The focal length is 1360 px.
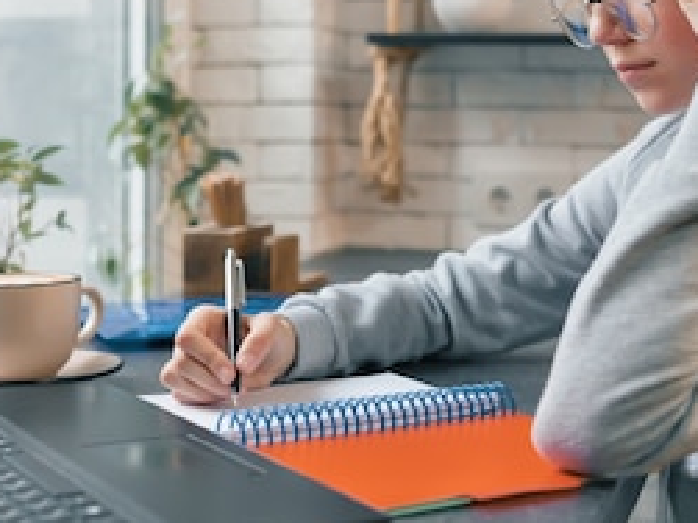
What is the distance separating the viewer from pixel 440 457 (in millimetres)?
974

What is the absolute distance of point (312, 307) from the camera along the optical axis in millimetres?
1277

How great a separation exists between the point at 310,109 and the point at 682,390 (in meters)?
1.75

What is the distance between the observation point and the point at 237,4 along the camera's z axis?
2559mm

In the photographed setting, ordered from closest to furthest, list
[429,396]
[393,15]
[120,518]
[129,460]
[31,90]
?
[120,518], [129,460], [429,396], [31,90], [393,15]

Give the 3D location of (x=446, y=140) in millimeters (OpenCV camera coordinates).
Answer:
(192, -239, 2674)

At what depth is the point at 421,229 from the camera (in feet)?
8.84

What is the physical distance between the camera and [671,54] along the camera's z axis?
1.12 m

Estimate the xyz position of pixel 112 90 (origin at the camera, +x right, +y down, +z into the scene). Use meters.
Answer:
(-0.41, -0.30, 2.36)

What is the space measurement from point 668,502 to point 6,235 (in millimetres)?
1082

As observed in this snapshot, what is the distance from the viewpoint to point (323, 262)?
245cm

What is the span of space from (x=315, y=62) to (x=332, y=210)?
309 millimetres

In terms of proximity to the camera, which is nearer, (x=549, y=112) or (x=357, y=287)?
(x=357, y=287)

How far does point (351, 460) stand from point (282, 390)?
248mm

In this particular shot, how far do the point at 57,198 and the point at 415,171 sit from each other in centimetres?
81

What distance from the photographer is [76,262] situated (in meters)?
2.21

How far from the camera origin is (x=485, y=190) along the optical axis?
2654mm

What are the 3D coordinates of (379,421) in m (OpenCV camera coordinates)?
(0.02, 0.12, 1.04)

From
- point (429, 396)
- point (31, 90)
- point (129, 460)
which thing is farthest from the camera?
point (31, 90)

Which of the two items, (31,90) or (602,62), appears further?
(602,62)

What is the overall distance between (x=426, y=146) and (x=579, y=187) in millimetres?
1295

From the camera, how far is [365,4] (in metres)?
2.69

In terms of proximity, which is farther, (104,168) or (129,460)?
(104,168)
